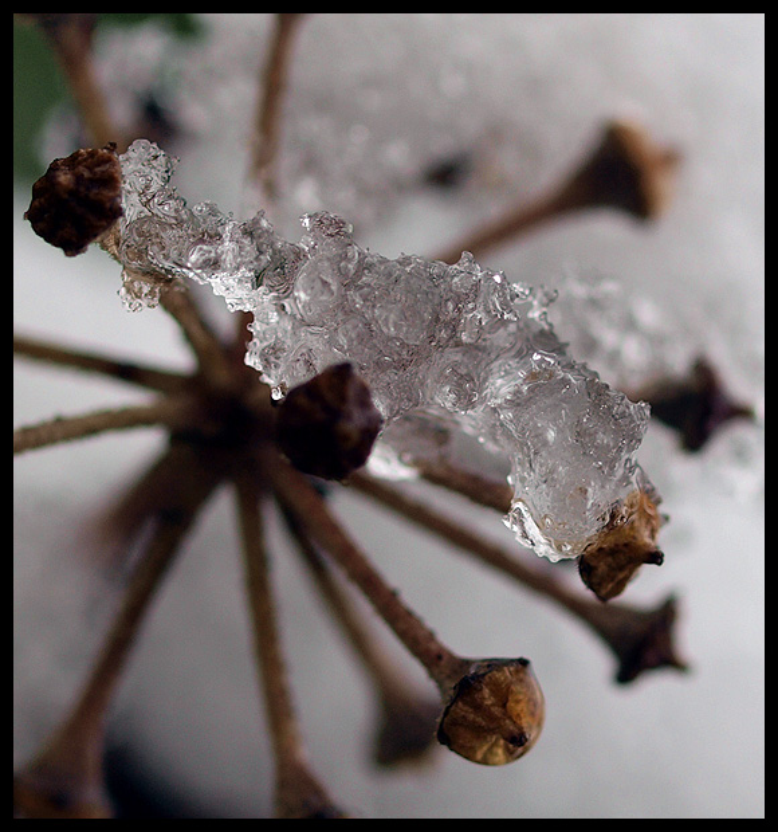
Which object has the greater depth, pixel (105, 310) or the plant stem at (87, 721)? pixel (105, 310)
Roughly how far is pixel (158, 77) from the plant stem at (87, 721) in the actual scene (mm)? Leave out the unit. 38
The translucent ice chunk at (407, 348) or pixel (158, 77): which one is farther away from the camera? pixel (158, 77)
